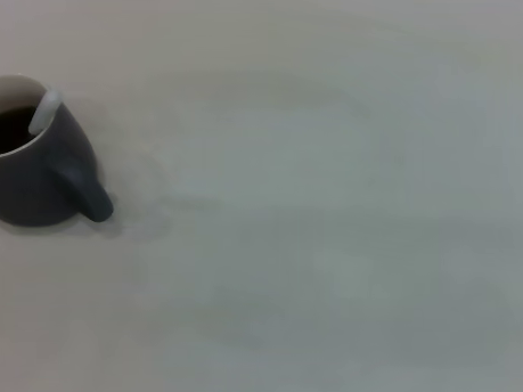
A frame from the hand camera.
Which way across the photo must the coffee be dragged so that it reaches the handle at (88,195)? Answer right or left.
right
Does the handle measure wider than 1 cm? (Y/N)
Y
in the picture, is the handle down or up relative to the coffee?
down
